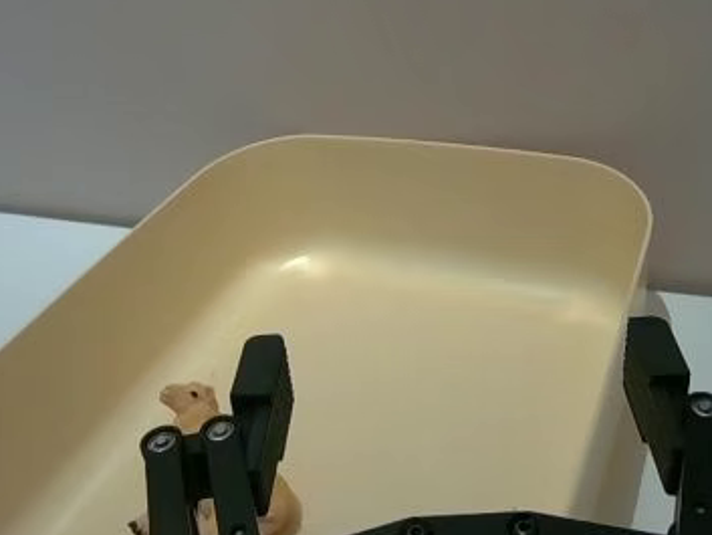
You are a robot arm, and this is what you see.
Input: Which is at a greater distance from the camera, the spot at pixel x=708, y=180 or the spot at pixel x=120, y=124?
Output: The spot at pixel x=120, y=124
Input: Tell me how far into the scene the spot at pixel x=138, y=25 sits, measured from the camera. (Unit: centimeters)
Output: Around 44.0 centimeters
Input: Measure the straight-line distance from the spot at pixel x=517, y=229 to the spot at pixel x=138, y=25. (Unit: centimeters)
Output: Around 23.6 centimeters
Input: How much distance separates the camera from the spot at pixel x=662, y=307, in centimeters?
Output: Around 39.8 centimeters
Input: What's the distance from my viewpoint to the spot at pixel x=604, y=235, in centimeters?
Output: Around 37.4 centimeters
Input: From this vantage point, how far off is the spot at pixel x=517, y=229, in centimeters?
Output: Around 40.5 centimeters
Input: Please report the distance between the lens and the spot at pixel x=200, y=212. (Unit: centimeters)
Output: Around 44.1 centimeters
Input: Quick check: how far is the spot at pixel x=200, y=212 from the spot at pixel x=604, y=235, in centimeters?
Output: Around 21.4 centimeters
